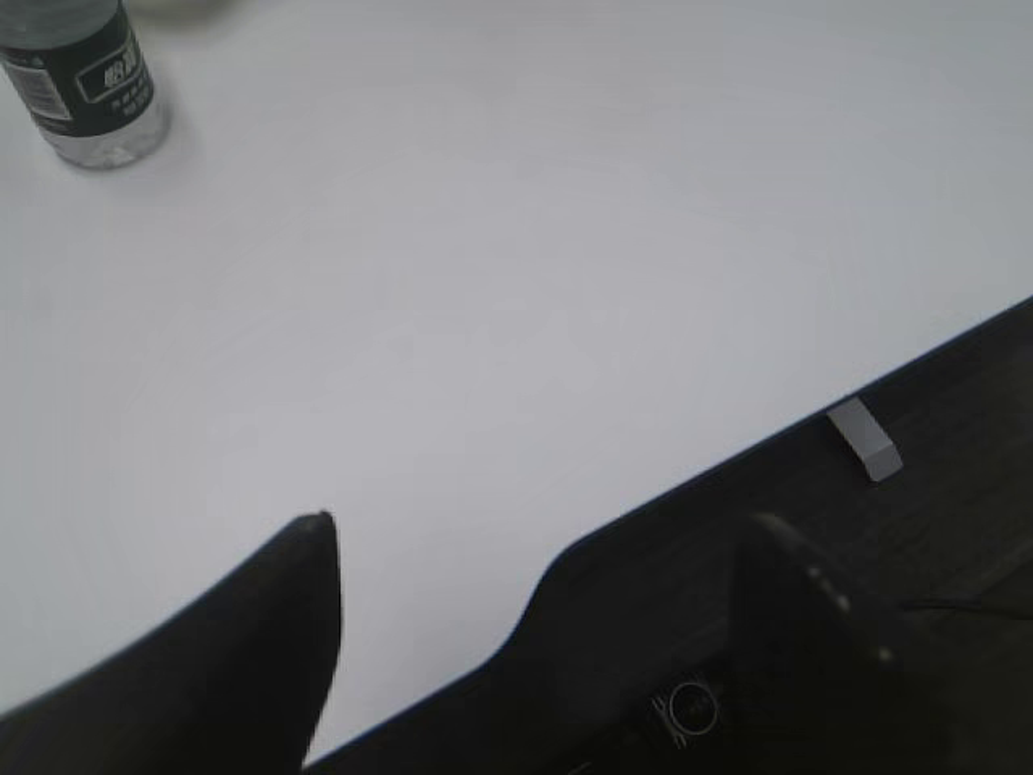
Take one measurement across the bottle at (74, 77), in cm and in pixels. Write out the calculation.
Real size ≈ 5.5 cm
Opposite edges: (23, 98), (140, 50)
Size in the image = √((140 − 23)² + (98 − 50)²) = 126 px
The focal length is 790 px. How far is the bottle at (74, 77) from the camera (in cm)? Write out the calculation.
Depth = focal length × real size / size in the image = 790 × 5.5 / 126 = 34.5 cm
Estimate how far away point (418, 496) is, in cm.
33.6
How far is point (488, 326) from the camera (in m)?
0.379
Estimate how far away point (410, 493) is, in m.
0.337
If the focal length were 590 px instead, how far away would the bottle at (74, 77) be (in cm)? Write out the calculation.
Depth = focal length × real size / size in the image = 590 × 5.5 / 126 = 25.8 cm
